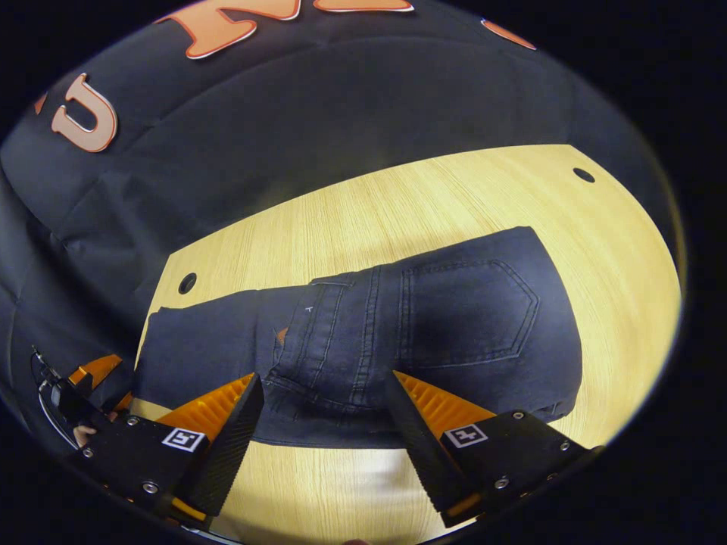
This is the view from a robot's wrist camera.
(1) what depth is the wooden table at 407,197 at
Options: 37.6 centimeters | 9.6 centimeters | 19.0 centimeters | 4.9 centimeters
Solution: 37.6 centimeters
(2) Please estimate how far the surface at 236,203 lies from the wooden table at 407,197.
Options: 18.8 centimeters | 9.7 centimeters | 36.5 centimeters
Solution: 36.5 centimeters
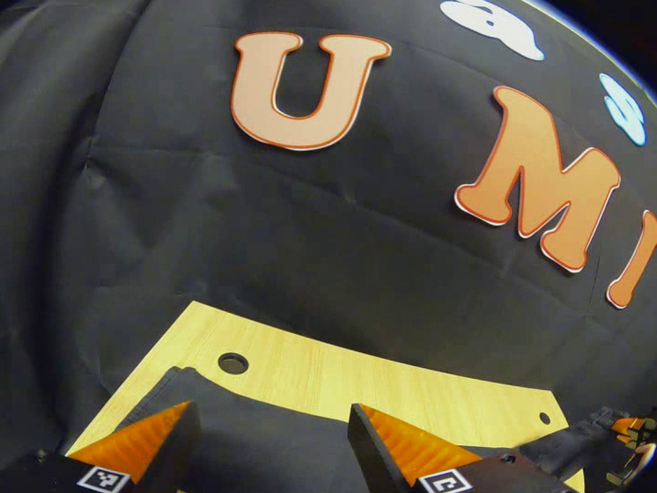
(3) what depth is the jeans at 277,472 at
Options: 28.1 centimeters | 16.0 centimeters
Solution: 28.1 centimeters
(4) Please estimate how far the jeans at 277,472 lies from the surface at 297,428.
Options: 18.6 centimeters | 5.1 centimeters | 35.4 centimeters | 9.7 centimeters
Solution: 9.7 centimeters
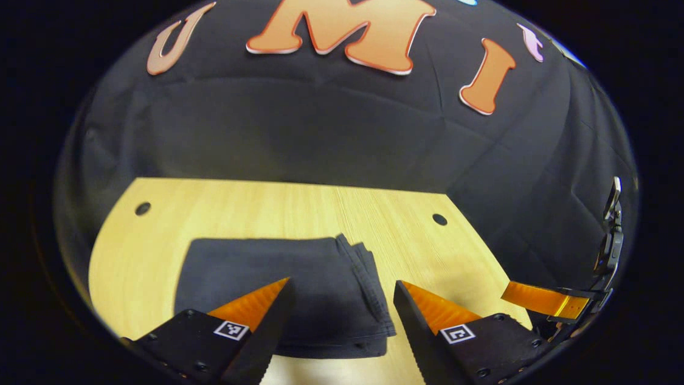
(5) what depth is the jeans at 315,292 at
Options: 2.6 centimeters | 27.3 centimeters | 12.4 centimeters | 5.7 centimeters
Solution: 27.3 centimeters
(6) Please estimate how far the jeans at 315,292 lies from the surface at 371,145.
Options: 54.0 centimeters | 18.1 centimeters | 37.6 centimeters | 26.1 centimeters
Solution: 37.6 centimeters
